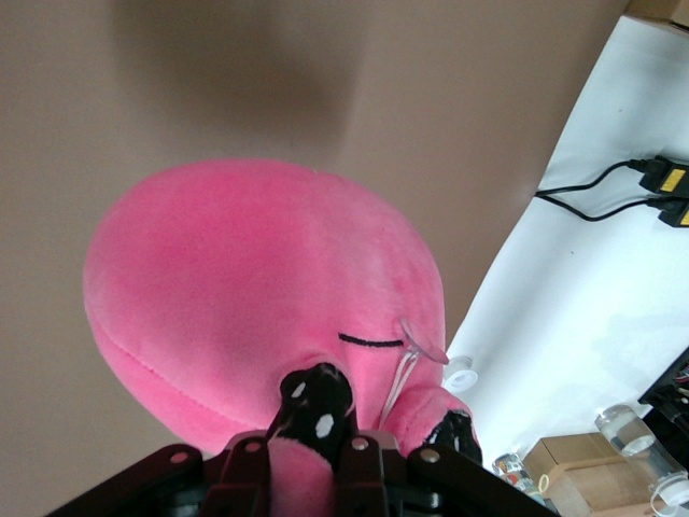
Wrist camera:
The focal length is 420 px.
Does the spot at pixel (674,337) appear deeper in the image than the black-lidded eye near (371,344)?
Yes
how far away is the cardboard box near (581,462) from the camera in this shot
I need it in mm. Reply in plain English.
The cardboard box near (581,462) appears at a camera distance of 886 millimeters.
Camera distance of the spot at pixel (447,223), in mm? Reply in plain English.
The spot at pixel (447,223) is at a depth of 522 millimeters.
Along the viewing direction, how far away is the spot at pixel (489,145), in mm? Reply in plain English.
By my estimate, the spot at pixel (489,145) is 474 millimeters from the camera.
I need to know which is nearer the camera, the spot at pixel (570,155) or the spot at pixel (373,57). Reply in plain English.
Between the spot at pixel (570,155) and the spot at pixel (373,57), the one closer to the camera is the spot at pixel (373,57).
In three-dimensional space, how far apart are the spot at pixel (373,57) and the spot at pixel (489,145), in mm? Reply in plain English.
The estimated distance from the spot at pixel (489,145) to the spot at pixel (373,57) is 171 millimeters.
